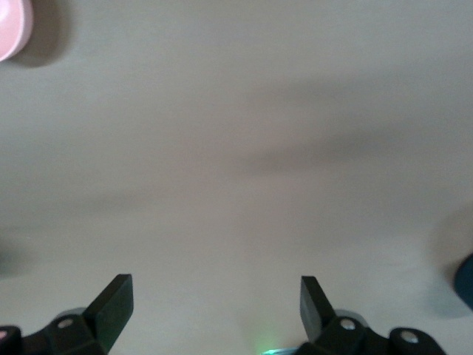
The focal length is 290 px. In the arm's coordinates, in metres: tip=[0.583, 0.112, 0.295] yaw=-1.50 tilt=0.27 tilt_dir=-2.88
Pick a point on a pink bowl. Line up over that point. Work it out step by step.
Pink bowl: at (22, 18)
Where the gripper would land: (218, 146)
Gap right in the picture: about -0.218 m
Gap up in the picture: about 0.169 m
Picture right, in the arm's axes = (cos(yaw), sin(yaw)) = (cos(-1.50), sin(-1.50)) = (0.071, -0.997)
Picture up, in the arm's axes = (-sin(yaw), cos(yaw)) = (0.997, 0.071)
Move = gap right * picture right + gap up * picture up = -0.218 * (0.071, -0.997) + 0.169 * (0.997, 0.071) = (0.153, 0.229) m
New position = tip + move = (0.583, 0.112) + (0.153, 0.229) = (0.736, 0.341) m
Length of the move = sqrt(0.153^2 + 0.229^2) = 0.275 m
Lined up before moving (within 0.02 m)? 0.275 >= 0.02, so no
